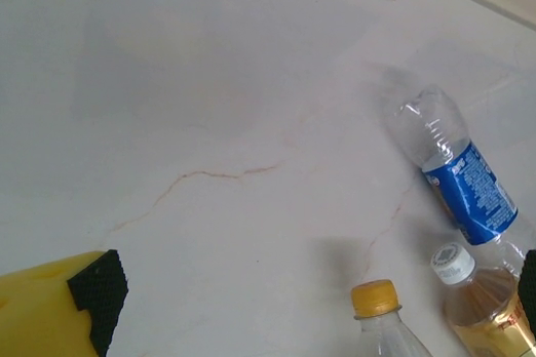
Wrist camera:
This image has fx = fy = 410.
> To get the white cap located at column 452, row 262 more centred, should the arm rotate the camera a bit left?
A: yes
B: no
B
> To centre the white cap located at column 452, row 262 in the frame, would a left or right pan of the camera help?
A: left
B: right
B
